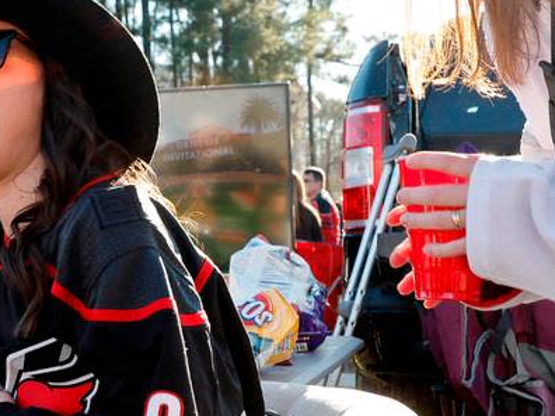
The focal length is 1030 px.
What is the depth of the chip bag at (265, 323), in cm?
285.2
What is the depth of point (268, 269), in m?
3.230
